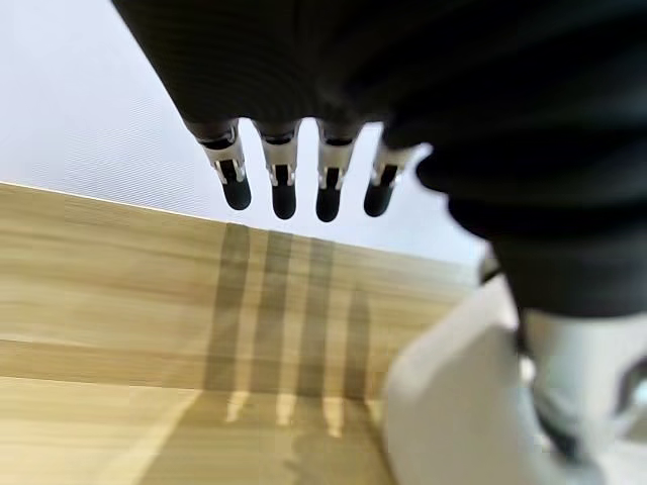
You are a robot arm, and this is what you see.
Pixel <188, 60> is at a depth of 61mm.
The range from the camera to pixel <612, 178> is 38mm.
The scene depth at pixel <116, 322> is 131mm.
For pixel <581, 363> versus pixel <213, 364>, the deeper object is pixel <213, 364>.
Pixel <576, 193> is at a depth of 41mm.
From where the picture was taken, pixel <259, 363> is about 149mm away.
